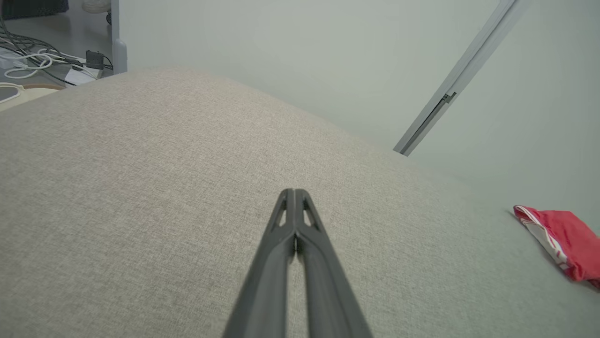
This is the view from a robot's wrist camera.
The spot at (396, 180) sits thirty-six centimetres from the camera.
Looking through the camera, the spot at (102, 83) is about thirty centimetres away.
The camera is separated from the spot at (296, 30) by sixty-four centimetres.
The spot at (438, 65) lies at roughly sixty-four centimetres from the camera.
